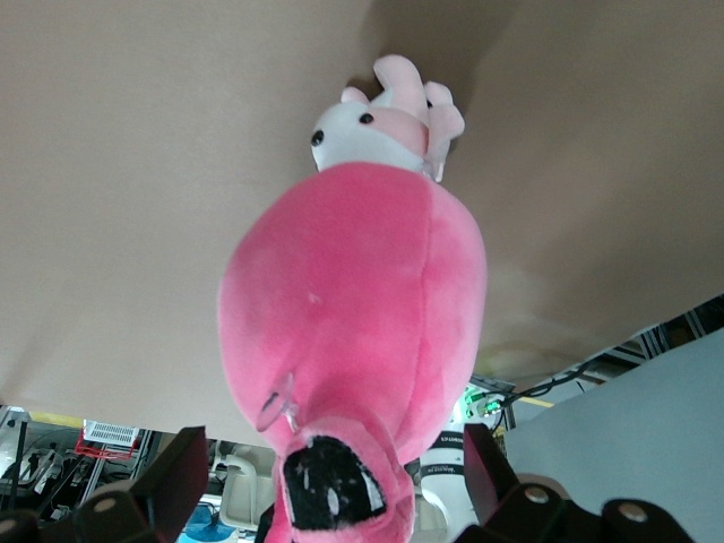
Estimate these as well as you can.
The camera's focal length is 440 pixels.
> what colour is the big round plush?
Bright pink
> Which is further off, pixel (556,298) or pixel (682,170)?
My answer is pixel (556,298).
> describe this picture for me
A wrist camera view of a large pink plush with a smaller pink-and-white plush beyond it against a pale surface, with dark gripper fingers at the bottom and cluttered equipment behind.
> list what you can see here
A big round plush, a smaller plush with dark eyes, dark gripper fingers, a pale flat surface, and some cables and equipment in the background.
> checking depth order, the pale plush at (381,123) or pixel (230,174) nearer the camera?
The pale plush at (381,123) sits closer.
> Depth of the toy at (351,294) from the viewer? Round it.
Maybe 20 cm.
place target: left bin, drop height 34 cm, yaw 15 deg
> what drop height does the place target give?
The drop height is 34 cm.
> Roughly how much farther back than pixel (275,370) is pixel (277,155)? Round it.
Approximately 33 cm.
